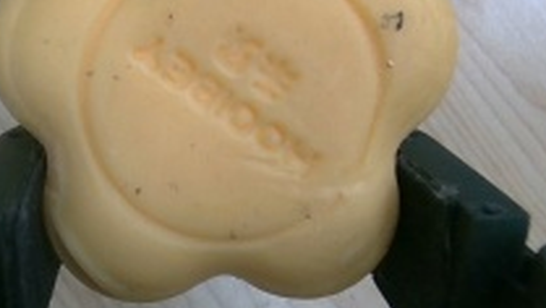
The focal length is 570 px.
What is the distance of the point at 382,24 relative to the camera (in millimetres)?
71

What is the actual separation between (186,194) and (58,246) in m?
0.02

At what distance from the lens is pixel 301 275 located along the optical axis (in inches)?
2.97

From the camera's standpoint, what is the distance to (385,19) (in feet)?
0.23

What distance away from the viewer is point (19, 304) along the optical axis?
65 mm

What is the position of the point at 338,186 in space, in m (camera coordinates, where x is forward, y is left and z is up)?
(0.074, -0.008, -0.004)

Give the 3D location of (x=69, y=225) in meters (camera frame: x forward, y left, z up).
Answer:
(0.072, 0.027, -0.009)

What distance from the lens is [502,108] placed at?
220 mm

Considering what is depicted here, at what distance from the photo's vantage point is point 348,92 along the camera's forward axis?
0.235ft

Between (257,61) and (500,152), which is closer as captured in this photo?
(257,61)

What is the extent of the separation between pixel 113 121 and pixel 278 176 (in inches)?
0.85

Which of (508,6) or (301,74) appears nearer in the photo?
(301,74)

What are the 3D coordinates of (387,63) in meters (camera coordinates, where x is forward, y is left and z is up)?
(0.072, -0.013, 0.011)

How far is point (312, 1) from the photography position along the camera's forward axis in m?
0.07

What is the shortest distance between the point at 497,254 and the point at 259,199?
2.9 centimetres

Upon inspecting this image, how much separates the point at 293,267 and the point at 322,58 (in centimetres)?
2.7

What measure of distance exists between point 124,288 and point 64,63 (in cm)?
3.0

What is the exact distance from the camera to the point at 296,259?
0.07 metres

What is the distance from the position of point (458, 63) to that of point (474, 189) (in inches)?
5.82

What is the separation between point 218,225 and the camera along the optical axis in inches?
2.82
